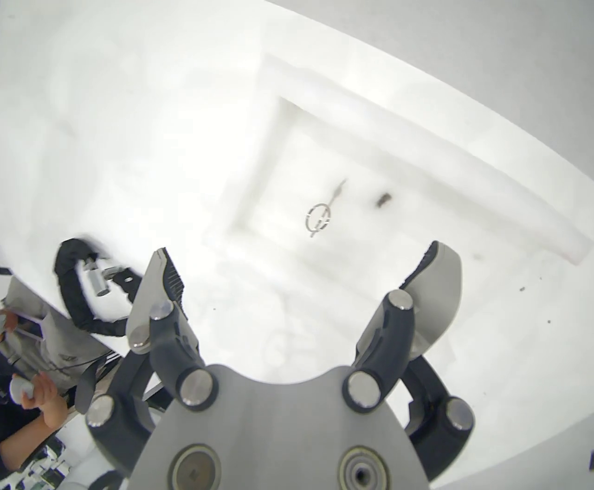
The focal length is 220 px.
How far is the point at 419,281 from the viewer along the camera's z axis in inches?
3.28

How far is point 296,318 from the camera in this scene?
27.2cm

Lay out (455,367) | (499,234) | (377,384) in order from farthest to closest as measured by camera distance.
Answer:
(455,367)
(499,234)
(377,384)

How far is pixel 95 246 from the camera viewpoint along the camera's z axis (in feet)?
1.072

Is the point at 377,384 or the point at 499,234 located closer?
the point at 377,384

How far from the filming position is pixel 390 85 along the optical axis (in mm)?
159

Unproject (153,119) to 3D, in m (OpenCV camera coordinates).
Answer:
(-0.140, -0.122, 0.224)

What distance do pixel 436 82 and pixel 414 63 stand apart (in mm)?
22

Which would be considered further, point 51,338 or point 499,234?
point 51,338

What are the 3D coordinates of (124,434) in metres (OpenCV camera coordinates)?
(-0.049, 0.059, 0.061)

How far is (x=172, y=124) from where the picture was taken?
22.1 cm

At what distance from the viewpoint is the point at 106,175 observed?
0.271 m

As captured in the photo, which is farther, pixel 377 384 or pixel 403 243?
pixel 403 243

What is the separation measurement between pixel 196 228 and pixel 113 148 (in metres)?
0.135

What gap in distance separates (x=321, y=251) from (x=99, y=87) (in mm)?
299

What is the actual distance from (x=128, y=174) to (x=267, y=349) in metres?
0.288

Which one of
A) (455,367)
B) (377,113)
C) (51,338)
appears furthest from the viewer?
(51,338)

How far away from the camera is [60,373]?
653mm

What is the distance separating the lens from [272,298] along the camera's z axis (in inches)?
10.67

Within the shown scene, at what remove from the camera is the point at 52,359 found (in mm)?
628

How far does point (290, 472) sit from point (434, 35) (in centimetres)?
24.0

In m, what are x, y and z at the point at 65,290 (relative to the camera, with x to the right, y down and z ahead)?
(-0.388, 0.092, 0.365)

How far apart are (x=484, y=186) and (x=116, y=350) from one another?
0.614m
